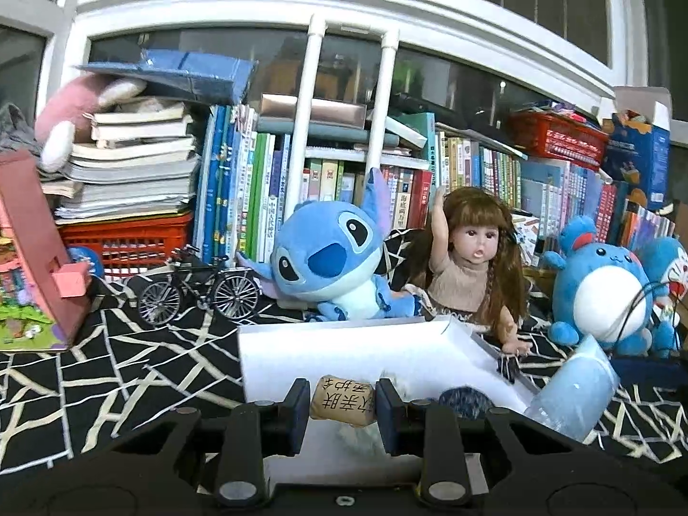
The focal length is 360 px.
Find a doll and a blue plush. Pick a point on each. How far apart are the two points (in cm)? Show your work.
Doll: pixel (465, 257), depth ≈ 49.1 cm
Blue plush: pixel (329, 246), depth ≈ 41.5 cm
Gap in the image plane ≈ 19.1 cm
Depth gap = 49.1 − 41.5 = 7.6 cm
Distance = √(gap in the image plane² + depth gap²) = √(19.1² + 7.6²) = 20.6 cm
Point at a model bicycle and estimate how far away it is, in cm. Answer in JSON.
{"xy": [218, 287], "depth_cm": 47.4}
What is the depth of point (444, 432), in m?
0.081
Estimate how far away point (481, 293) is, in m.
0.515
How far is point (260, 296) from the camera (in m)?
0.508
